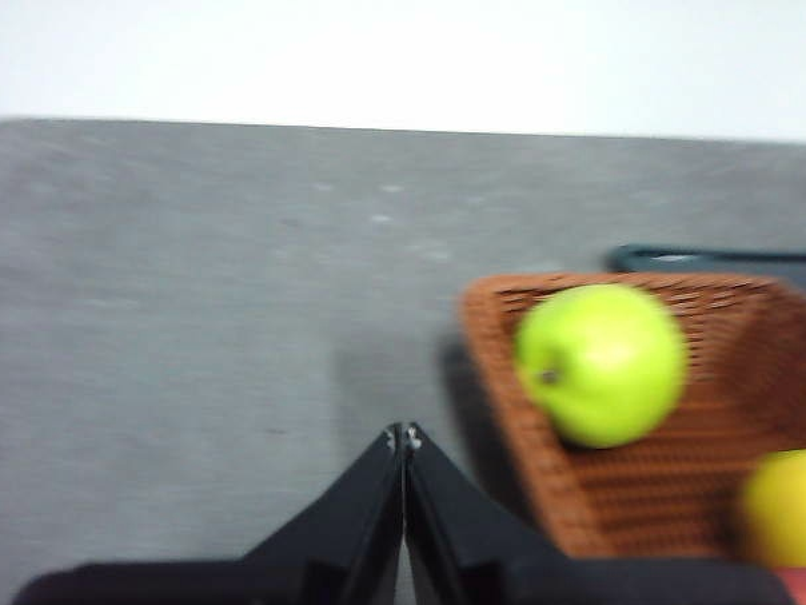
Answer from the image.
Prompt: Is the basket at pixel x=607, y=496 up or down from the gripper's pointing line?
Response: down

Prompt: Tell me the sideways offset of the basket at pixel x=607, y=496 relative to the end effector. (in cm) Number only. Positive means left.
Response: -9

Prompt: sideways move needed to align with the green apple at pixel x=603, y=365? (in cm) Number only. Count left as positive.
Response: -8

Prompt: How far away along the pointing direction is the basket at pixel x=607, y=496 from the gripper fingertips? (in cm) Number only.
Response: 10

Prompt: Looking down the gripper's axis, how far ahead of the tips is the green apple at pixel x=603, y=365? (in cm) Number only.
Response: 11

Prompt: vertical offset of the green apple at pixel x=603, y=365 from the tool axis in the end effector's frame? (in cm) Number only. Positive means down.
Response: 3

